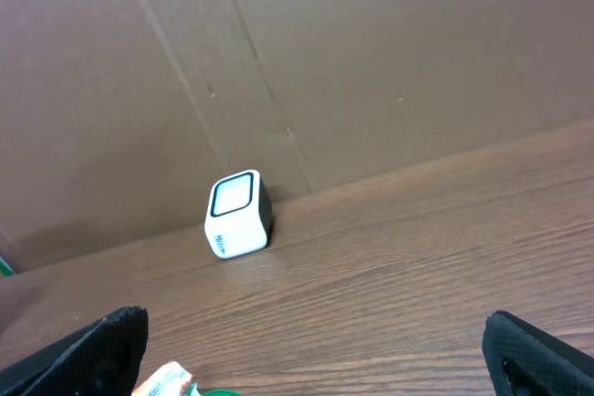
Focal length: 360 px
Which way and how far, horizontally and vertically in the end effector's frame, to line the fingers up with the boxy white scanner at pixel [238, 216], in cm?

It's 11.5 cm left and 17.2 cm down.

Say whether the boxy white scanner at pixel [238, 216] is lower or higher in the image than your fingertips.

In the image, the boxy white scanner at pixel [238, 216] appears higher than the fingertips.

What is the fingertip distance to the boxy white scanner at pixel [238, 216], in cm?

About 44.3 cm straight-line.

